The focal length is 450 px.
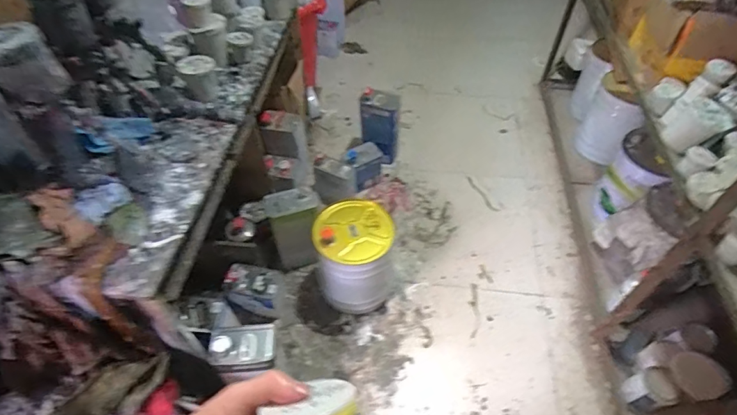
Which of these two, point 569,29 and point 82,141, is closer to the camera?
point 82,141

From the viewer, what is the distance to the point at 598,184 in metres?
1.70

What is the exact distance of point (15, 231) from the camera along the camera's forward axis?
0.89 meters

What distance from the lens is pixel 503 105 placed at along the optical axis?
6.921 feet

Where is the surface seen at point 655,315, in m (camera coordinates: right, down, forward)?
(0.901, 0.339, 1.399)

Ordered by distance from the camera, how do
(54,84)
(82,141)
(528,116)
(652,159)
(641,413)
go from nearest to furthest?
1. (54,84)
2. (82,141)
3. (641,413)
4. (652,159)
5. (528,116)

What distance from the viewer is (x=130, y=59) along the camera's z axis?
123.3 cm

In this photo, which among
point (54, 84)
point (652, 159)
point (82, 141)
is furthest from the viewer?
point (652, 159)

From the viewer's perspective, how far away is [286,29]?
4.945 ft

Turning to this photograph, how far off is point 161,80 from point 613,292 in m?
1.56

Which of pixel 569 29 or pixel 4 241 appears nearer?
pixel 4 241

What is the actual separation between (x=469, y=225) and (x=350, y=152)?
0.56 m

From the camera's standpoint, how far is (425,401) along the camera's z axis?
4.408ft

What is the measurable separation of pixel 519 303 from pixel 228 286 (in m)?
0.98

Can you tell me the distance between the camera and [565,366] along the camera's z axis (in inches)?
54.42

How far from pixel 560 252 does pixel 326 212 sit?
0.88m

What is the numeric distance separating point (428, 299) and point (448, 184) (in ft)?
1.70

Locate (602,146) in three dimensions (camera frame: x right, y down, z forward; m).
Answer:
(0.976, -0.252, 1.855)

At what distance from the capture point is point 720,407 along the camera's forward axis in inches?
46.44

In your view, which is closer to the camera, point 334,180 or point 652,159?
point 652,159

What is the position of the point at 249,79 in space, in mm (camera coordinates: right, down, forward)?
(-349, -373, 1301)

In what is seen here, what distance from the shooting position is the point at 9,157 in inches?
40.40

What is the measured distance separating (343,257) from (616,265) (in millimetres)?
946
